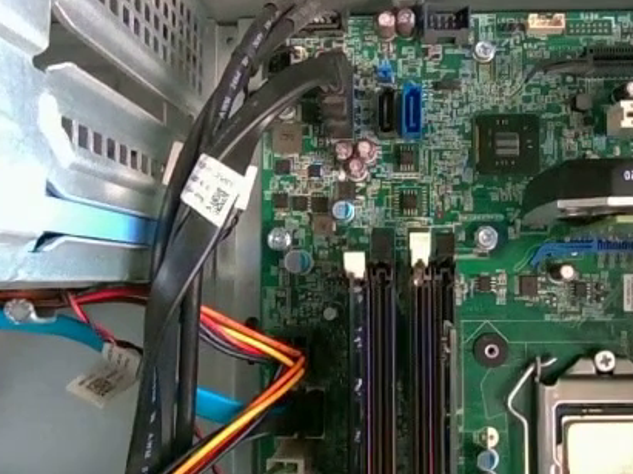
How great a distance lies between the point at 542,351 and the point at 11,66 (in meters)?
0.173

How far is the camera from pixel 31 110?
0.406 ft

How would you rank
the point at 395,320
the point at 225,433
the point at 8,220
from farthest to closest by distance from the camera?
the point at 395,320 → the point at 225,433 → the point at 8,220

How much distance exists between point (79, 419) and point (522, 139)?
186mm

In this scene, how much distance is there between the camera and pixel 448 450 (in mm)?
172

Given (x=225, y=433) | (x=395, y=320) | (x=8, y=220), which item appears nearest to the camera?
(x=8, y=220)

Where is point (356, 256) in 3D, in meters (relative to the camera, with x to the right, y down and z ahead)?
(0.013, 0.006, 0.190)

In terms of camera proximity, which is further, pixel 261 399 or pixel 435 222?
pixel 435 222

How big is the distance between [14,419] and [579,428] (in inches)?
7.95

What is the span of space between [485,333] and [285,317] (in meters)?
0.068

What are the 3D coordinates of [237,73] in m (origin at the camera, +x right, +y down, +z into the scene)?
(-0.021, -0.044, 0.164)

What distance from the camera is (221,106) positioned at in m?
0.162

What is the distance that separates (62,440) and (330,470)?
0.100 m

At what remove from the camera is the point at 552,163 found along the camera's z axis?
0.202 meters

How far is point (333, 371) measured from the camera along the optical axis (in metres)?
0.205

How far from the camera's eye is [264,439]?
0.206 metres

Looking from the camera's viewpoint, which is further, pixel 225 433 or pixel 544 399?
pixel 544 399

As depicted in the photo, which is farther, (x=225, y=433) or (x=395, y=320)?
(x=395, y=320)

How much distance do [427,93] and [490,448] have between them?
12.3cm

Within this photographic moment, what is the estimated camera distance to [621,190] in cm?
13.7

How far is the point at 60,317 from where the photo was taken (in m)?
0.177

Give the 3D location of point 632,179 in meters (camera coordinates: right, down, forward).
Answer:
(0.074, -0.014, 0.137)

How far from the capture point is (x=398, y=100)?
0.669 ft
